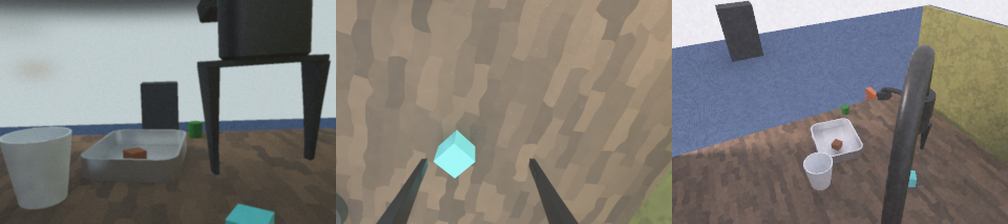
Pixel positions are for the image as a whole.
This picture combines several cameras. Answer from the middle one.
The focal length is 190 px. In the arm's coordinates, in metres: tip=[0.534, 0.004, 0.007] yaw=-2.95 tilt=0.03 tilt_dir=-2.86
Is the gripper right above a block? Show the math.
Block: pixel (455, 154)
Where the gripper would land: (477, 130)
Offset right in the picture ≈ -0.026 m
Offset up in the picture ≈ -0.013 m
Picture right, in the arm's axes = (cos(yaw), sin(yaw)) = (cos(-2.95), sin(-2.95)) = (-0.982, -0.190)
Picture up, in the arm's axes = (-sin(yaw), cos(yaw)) = (0.190, -0.982)
Move = offset right * picture right + offset up * picture up = -0.026 * (-0.982, -0.190) + (-0.013) * (0.190, -0.982) = (0.023, 0.018) m
Target = tip + move = (0.534, 0.004) + (0.023, 0.018) = (0.557, 0.022) m
Distance to move = sqrt(0.023^2 + 0.018^2) = 0.029 m
Lined up (within 0.02 m)? 0.029 >= 0.02, so no
